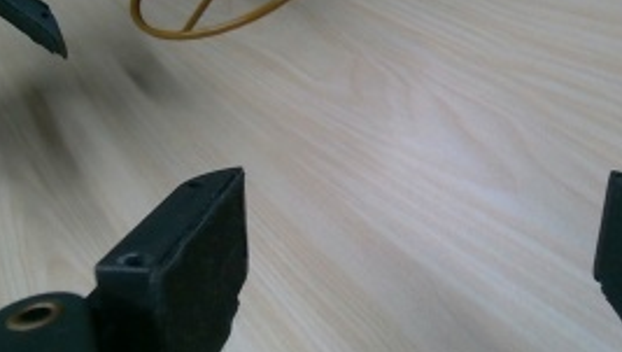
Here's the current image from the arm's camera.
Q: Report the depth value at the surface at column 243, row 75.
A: Depth: 12.1 inches.
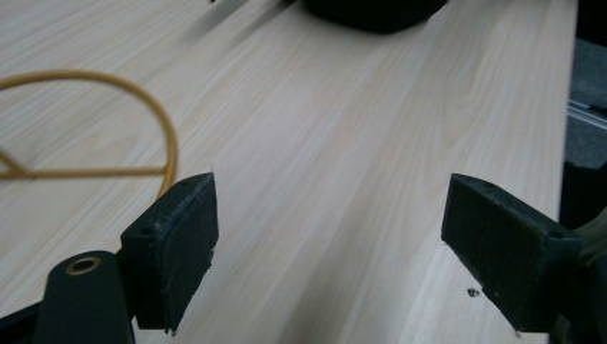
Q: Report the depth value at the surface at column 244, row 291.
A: Depth: 5.6 inches.
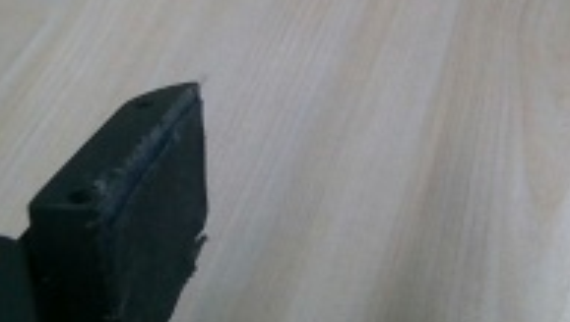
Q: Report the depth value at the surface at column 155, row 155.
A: Depth: 3.3 inches.
